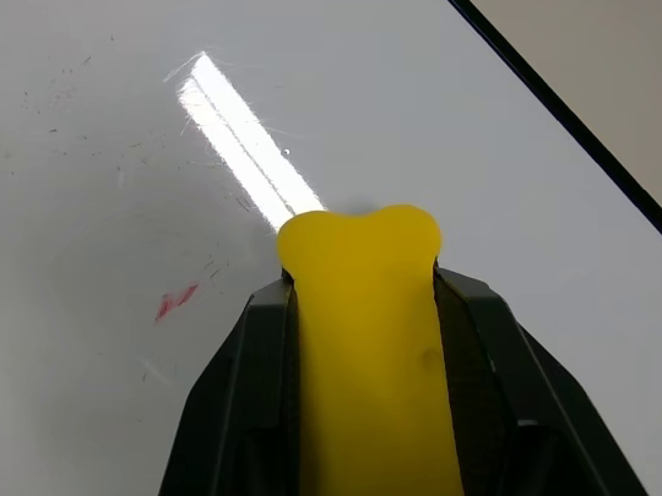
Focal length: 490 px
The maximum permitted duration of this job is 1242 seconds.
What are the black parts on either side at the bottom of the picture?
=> Gripper jaws
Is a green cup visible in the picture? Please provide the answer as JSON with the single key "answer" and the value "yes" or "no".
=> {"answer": "no"}
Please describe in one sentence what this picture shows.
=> A yellow object with a notched, rounded end is positioned between two black gripper jaws above a scuffed, glossy white surface that bears a red mark and a bright reflection.
distance from camera to the point near (177, 303) in cm? Answer in a sentence.
=> The point near (177, 303) sits about 11.7 centimeters away.
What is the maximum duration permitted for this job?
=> 1242 seconds
